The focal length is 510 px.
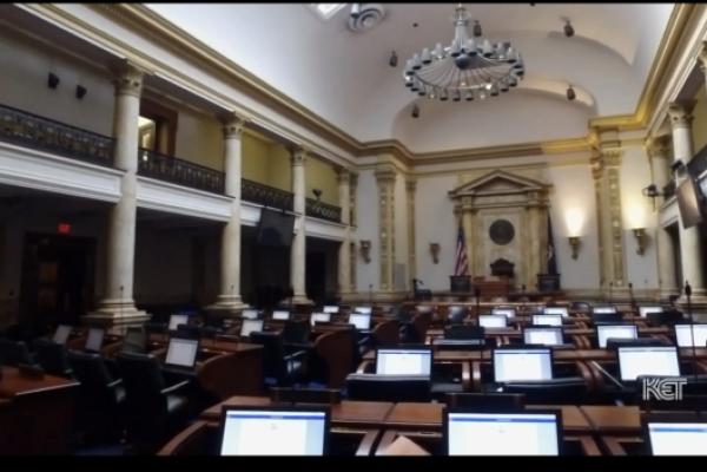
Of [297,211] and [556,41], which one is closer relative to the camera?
[556,41]

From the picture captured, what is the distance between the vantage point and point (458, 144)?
18359mm

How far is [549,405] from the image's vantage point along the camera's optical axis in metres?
2.90

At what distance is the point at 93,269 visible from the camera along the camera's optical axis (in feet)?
36.4

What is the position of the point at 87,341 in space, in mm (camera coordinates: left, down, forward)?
(3273, 1299, 6316)

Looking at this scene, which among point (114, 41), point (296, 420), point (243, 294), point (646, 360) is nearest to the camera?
point (296, 420)

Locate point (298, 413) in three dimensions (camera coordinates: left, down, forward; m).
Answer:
(0.22, 0.71, 2.05)

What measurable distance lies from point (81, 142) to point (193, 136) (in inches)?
198

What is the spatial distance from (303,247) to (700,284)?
29.3 feet

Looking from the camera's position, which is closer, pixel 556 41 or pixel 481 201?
pixel 556 41

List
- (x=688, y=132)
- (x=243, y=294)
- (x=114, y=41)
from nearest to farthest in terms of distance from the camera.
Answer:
(x=114, y=41) < (x=688, y=132) < (x=243, y=294)

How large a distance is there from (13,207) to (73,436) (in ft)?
21.0

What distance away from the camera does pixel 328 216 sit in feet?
51.5

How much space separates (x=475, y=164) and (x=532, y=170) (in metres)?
1.94

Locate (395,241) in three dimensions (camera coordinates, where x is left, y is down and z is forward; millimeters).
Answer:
(-1410, 179, 17281)

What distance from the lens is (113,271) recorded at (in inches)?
327

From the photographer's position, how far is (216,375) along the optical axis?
4965 millimetres

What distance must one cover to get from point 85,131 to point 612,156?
1354 centimetres

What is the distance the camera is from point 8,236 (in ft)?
30.7

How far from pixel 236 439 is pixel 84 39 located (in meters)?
7.58

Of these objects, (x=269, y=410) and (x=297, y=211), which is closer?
(x=269, y=410)

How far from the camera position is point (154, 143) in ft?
39.8

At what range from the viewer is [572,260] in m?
16.8
